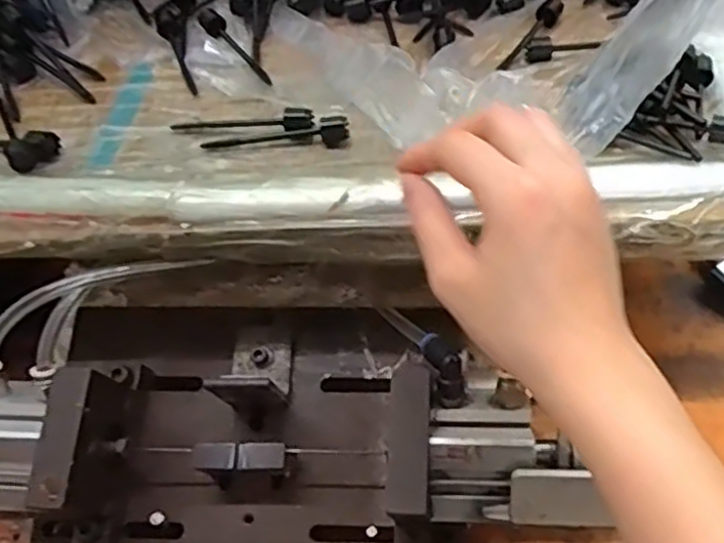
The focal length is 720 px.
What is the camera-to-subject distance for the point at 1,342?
39.8 centimetres

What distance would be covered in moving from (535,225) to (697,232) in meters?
0.148

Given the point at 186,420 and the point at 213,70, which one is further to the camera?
the point at 213,70

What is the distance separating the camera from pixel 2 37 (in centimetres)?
51.0

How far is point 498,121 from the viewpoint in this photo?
288 millimetres

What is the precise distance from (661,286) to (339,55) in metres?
0.278

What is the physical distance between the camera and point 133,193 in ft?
1.297

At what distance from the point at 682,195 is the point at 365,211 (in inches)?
6.52

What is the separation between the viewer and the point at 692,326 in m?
0.482

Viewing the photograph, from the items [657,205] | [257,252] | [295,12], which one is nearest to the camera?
[657,205]

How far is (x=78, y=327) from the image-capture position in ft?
1.585

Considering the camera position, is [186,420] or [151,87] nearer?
[186,420]

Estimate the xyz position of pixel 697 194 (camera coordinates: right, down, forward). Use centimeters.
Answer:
(17.4, -4.0, 35.9)

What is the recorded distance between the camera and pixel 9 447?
1.252ft

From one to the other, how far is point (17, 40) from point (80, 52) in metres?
0.038

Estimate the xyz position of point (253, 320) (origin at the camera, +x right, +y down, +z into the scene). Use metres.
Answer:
(-0.067, 0.031, 0.459)

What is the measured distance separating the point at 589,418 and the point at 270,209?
0.203m

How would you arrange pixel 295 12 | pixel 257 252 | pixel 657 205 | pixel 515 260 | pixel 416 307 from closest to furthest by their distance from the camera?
pixel 515 260
pixel 657 205
pixel 257 252
pixel 416 307
pixel 295 12

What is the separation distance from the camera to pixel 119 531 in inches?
16.44

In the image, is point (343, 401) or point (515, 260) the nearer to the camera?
point (515, 260)

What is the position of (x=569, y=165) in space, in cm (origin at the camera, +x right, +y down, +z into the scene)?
(8.0, -4.1, 27.1)

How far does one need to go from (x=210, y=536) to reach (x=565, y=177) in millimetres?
285

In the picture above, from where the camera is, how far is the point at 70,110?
1.582ft
